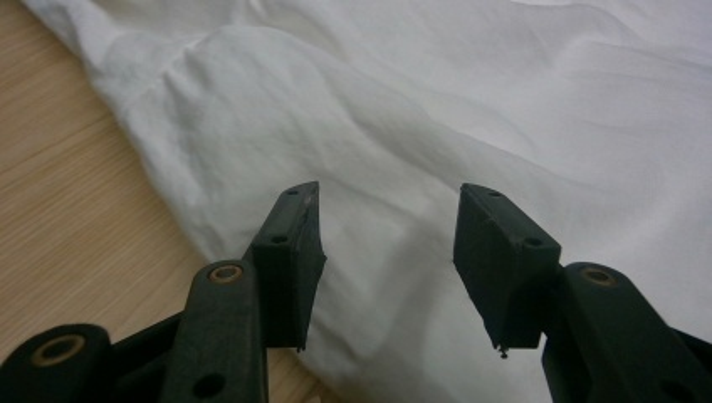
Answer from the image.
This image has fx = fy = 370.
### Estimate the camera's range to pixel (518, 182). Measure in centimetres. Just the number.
16.0

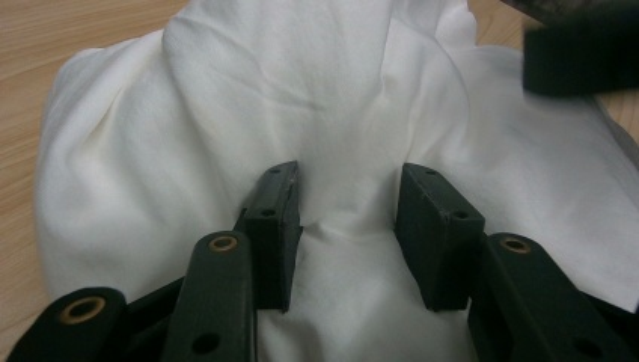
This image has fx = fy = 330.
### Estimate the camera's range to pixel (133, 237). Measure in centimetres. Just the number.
9.7

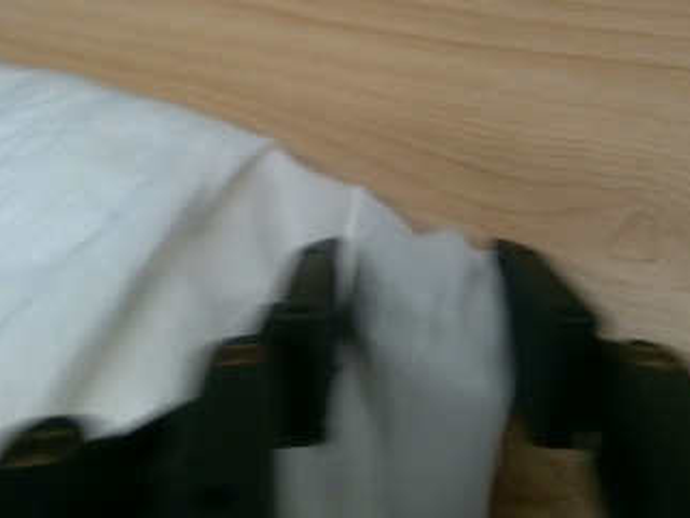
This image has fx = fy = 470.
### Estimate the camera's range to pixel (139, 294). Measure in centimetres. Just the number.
10.4

